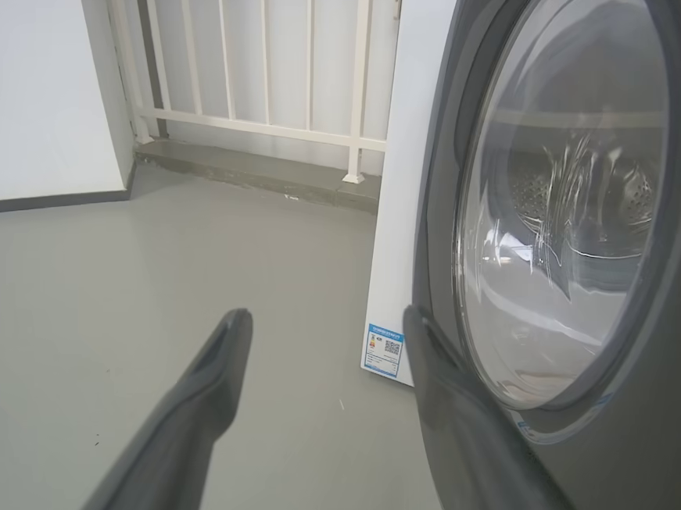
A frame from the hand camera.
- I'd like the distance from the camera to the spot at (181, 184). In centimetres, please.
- 148.0 cm
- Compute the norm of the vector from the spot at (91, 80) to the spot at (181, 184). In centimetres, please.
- 43.8 cm
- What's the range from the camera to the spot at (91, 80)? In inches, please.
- 48.6 in
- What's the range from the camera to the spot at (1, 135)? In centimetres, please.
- 119.2 cm
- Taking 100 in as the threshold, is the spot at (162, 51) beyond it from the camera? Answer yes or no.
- no
